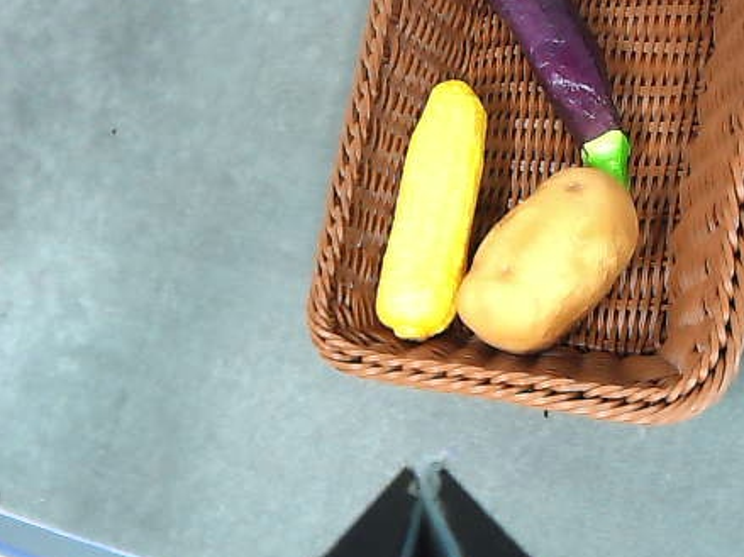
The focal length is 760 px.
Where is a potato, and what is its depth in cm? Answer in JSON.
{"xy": [549, 261], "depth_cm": 32.2}
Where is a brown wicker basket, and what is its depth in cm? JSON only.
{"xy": [685, 9], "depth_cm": 38.6}
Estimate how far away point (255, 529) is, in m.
0.420
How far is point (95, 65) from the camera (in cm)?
52.9
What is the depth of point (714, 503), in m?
0.348
